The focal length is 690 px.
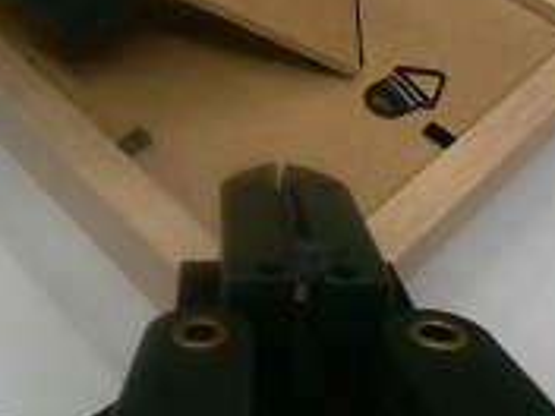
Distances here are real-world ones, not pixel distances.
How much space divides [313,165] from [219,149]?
0.060 ft

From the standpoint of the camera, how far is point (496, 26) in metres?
0.16

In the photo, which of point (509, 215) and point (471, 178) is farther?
point (509, 215)

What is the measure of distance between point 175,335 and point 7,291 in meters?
0.08

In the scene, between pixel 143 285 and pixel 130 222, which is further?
pixel 143 285

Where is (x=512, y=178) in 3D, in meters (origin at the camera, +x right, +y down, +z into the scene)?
(0.056, -0.007, 0.172)

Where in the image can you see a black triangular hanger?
[405, 89]

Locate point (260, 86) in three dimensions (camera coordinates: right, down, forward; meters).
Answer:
(-0.004, -0.025, 0.143)

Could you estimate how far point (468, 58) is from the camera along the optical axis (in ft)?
0.51

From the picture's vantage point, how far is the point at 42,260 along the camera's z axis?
14.2 cm

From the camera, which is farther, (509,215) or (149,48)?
(509,215)

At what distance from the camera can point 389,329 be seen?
7.1 centimetres

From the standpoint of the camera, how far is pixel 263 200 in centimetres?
8.5

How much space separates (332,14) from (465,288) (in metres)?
0.07

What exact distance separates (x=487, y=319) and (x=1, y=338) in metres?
0.10

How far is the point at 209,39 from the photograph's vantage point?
0.487 ft

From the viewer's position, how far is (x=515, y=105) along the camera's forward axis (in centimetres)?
14.3

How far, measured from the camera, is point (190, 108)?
0.14 metres
